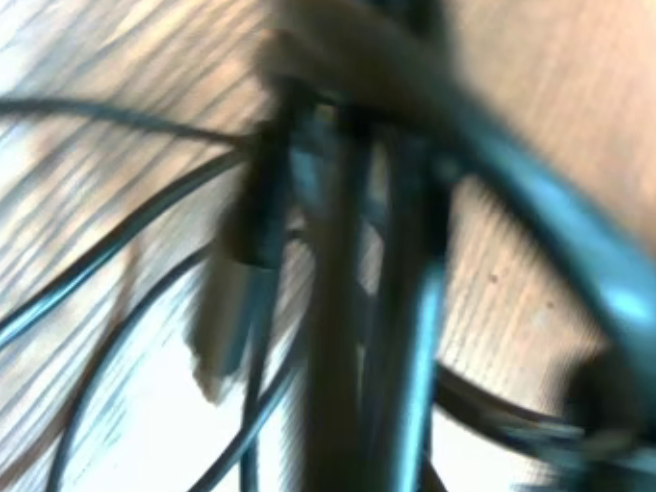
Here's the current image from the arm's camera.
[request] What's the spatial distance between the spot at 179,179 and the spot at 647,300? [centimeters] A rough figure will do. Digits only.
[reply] 19
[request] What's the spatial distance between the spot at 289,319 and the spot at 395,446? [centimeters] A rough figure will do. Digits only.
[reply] 16
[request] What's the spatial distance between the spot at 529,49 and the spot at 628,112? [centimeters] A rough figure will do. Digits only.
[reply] 11
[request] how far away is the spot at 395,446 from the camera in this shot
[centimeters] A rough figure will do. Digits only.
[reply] 7
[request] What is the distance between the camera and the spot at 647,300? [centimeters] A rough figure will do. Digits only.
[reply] 5
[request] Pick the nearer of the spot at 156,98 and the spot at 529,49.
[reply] spot at 156,98
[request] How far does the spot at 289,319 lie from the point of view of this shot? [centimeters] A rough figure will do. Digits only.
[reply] 23
